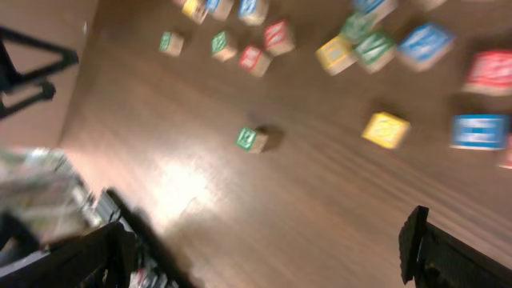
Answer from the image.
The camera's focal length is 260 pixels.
Operator: When the wrist drifts left in the image from above the red-lettered cube at (280, 39), is it going away from or toward the blue-printed cube at (481, 130)?
Robot: Away from
Operator: Relative to the blue-printed cube at (481, 130), does the red-lettered cube at (280, 39) belong to the foreground or the background of the shot?
Robot: The background
Operator: In the camera image, is it false that the blue-printed cube at (481, 130) isn't on the red-lettered cube at (280, 39)'s left?
Robot: No
Operator: A robot must accept the correct claim about distance to the camera. Which does it accept: the red-lettered cube at (280, 39) is nearer or the blue-printed cube at (481, 130) is nearer?
Robot: The blue-printed cube is nearer
Operator: Compared with the red-lettered cube at (280, 39), does the blue-printed cube at (481, 130) have more room between it and the photo's top edge?
Robot: Yes
